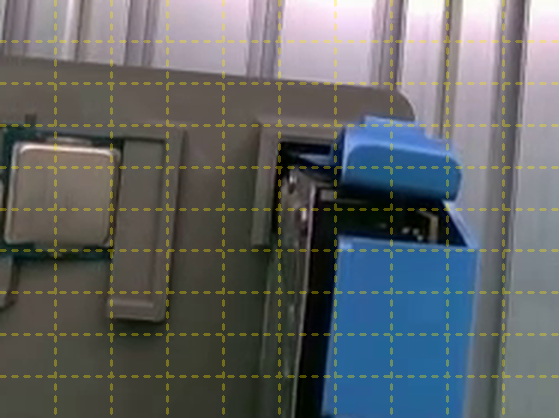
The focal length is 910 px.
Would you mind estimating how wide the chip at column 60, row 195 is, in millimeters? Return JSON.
{"answer_mm": 33}
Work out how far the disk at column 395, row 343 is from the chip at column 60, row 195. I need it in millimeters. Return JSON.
{"answer_mm": 162}
